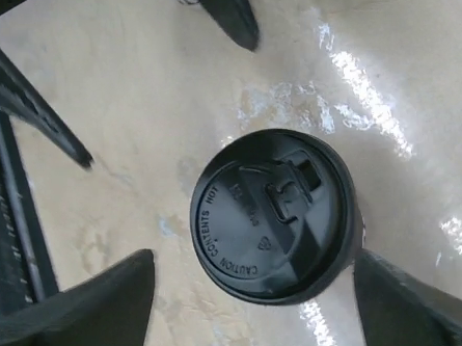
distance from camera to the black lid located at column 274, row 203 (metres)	0.195
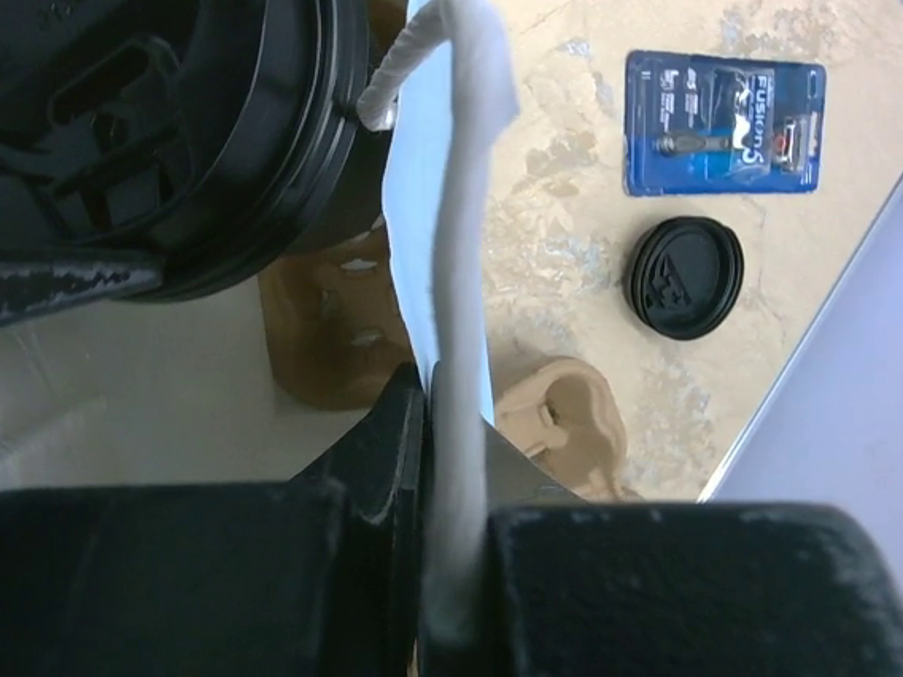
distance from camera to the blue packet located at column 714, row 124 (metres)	0.475
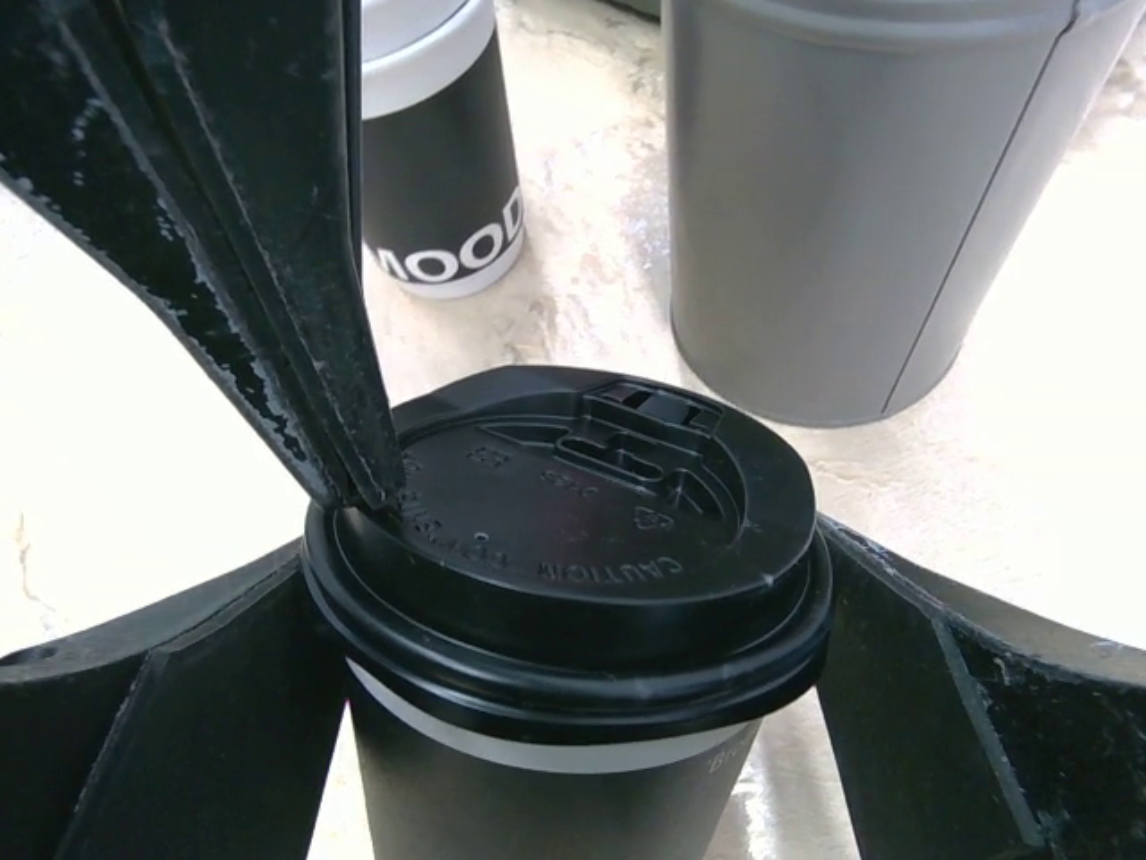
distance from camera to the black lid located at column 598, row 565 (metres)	0.097
